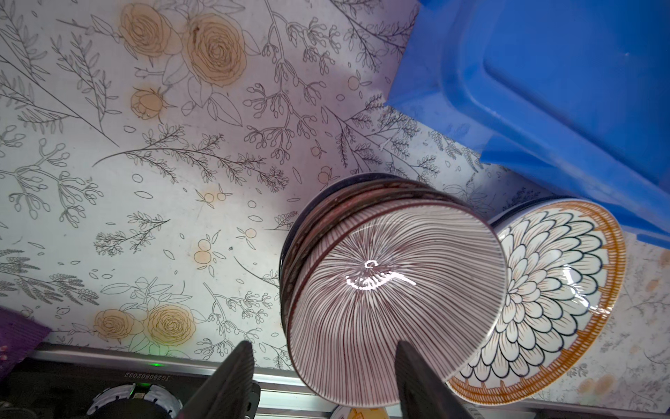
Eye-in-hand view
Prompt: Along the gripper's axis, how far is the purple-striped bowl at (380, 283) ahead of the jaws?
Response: 7.1 centimetres

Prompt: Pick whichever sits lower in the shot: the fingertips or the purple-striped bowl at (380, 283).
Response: the fingertips

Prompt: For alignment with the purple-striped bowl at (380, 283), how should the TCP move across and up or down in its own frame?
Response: right 4.2 centimetres, down 2.7 centimetres

